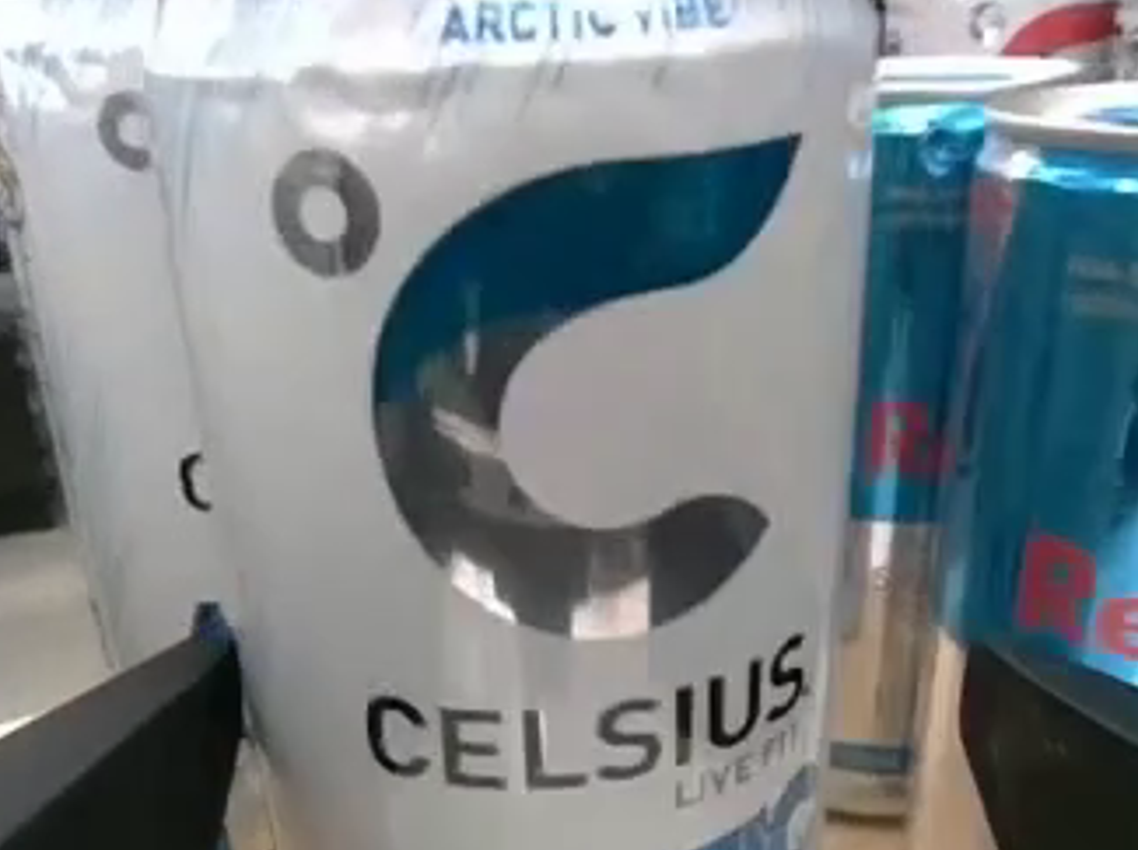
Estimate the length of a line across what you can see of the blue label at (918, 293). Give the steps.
Real size ~ 6.2 cm
Edge pixels: (905, 518), (929, 106)
Size in pixels = sqrt((929 - 905)**2 + (518 - 106)**2) = 413 px
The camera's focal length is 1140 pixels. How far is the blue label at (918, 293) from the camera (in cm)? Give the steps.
Depth = focal length * real size / size in pixels = 1140 * 6.2 / 413 = 17.1 cm
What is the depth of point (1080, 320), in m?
0.123
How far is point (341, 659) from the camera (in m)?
0.092
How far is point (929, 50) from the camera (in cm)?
24.4
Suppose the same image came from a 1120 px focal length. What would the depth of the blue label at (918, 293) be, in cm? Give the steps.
Depth = focal length * real size / size in pixels = 1120 * 6.2 / 413 = 16.8 cm
